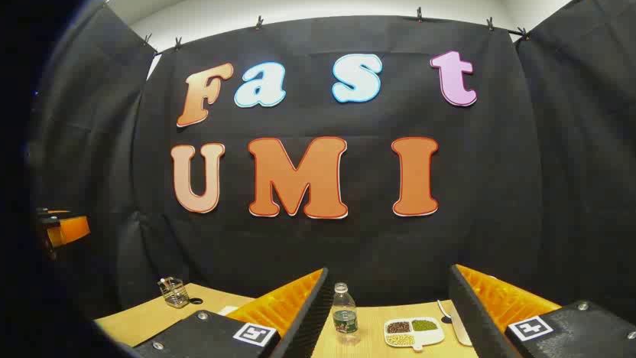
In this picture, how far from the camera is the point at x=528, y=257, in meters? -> 0.687 meters
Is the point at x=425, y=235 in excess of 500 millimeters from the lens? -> yep
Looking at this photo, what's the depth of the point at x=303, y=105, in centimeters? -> 88.5 centimeters
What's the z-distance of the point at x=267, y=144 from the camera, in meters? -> 0.868 meters
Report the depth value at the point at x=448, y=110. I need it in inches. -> 31.8 inches
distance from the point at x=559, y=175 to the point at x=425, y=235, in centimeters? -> 62.2 centimeters
